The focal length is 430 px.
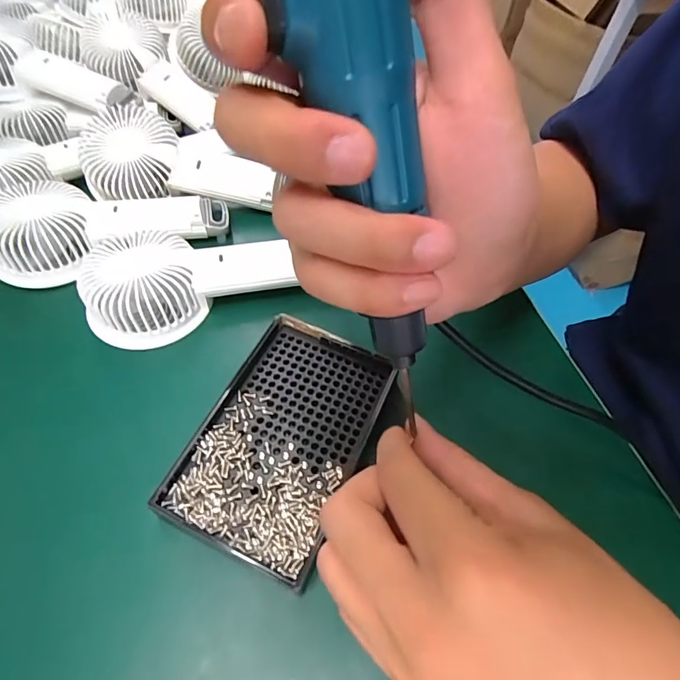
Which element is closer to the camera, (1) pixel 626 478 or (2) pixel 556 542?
(2) pixel 556 542

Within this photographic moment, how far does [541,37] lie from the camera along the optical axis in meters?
1.510

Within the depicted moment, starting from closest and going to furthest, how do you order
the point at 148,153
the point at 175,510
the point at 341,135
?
the point at 341,135 < the point at 175,510 < the point at 148,153

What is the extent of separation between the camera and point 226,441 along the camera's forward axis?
243mm

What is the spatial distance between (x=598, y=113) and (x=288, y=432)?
27.3 cm

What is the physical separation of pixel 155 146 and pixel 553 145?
0.304 metres

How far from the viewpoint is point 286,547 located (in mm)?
213

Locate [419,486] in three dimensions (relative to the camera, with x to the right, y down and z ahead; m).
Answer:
(0.026, 0.049, 0.145)

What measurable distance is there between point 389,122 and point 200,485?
0.654ft

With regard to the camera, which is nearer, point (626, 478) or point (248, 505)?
point (248, 505)

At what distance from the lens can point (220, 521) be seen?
219 mm

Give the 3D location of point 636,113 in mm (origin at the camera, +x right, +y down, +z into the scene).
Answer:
(171, -131, 248)

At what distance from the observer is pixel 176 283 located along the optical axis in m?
0.289

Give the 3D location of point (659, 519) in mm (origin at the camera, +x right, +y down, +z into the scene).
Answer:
(181, 102, 248)

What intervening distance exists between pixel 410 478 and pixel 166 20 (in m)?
0.555

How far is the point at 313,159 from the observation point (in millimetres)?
112

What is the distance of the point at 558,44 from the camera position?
1487 mm

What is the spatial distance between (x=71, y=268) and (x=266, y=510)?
0.787 feet

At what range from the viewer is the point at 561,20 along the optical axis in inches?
58.43

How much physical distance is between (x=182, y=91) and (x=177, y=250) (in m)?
0.228

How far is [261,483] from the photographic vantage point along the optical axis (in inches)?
9.14

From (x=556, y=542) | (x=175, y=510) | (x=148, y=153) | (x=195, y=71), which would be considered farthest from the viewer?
(x=195, y=71)

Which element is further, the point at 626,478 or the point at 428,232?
the point at 626,478
